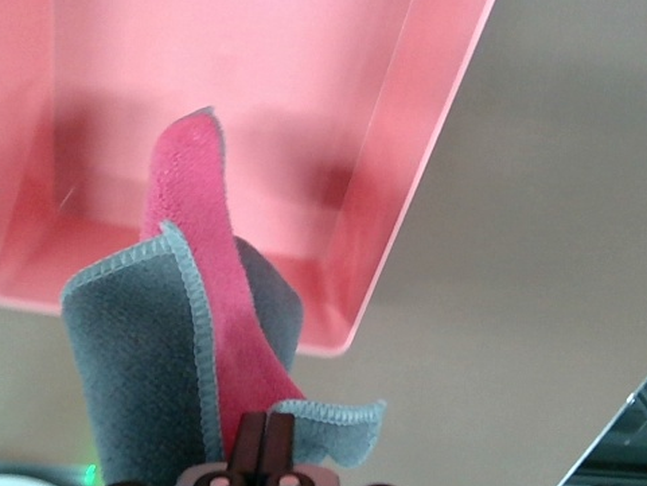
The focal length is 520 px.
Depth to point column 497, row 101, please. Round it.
About 0.38 meters.
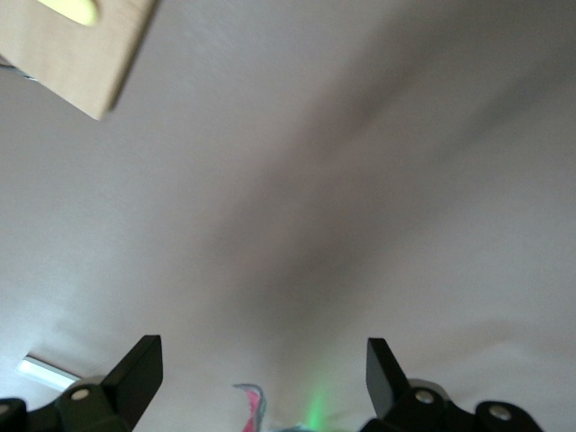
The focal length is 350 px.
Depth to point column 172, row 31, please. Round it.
About 0.27 meters.
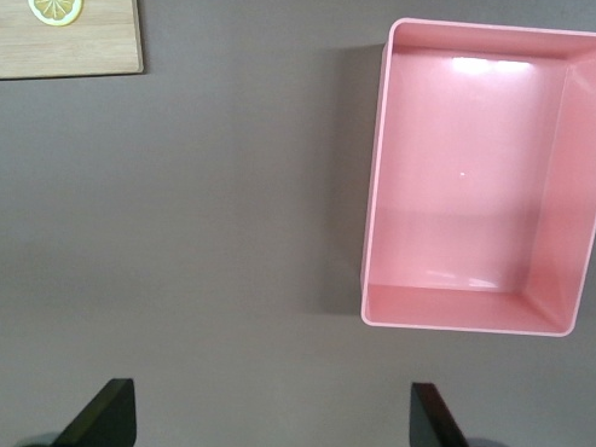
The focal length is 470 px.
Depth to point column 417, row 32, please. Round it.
About 0.47 meters.
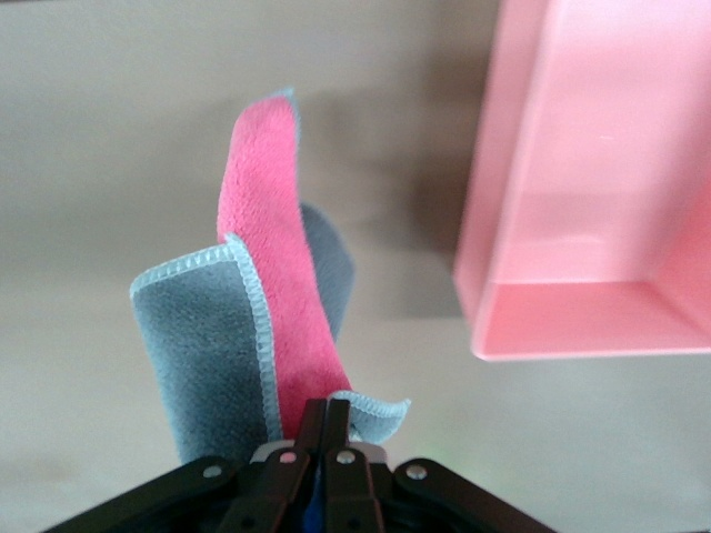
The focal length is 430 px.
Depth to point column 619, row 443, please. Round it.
About 0.63 meters.
